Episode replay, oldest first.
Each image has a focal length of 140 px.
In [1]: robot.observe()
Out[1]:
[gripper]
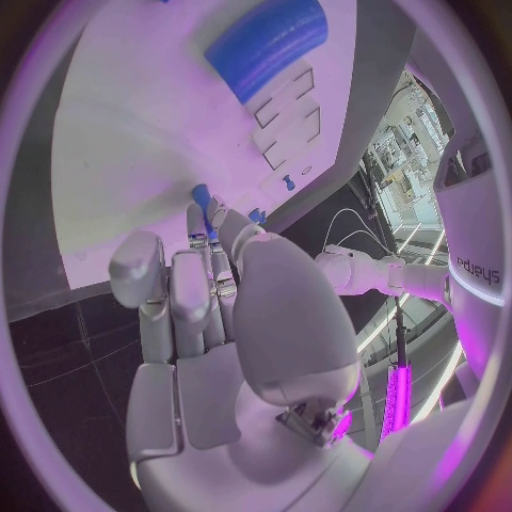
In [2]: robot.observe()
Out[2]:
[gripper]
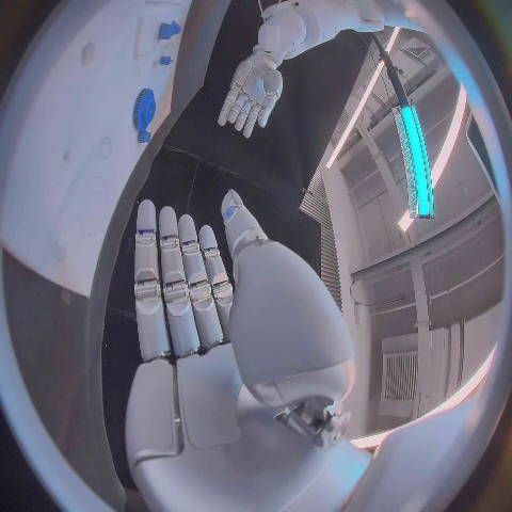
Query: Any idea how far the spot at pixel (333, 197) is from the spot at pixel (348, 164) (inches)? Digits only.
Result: 50.1
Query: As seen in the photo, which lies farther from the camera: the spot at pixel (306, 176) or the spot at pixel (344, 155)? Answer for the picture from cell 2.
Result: spot at pixel (344, 155)
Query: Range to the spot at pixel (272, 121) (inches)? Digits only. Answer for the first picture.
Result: 3.9
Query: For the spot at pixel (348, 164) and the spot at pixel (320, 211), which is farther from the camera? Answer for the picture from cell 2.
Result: spot at pixel (348, 164)
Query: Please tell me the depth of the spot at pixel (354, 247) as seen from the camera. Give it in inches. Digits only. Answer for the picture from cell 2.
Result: 74.1
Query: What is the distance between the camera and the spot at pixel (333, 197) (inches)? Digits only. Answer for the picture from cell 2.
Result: 74.8
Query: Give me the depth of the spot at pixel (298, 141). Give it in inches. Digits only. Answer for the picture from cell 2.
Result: 36.6
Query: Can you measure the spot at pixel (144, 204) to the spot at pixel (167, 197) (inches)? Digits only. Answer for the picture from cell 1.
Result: 0.9
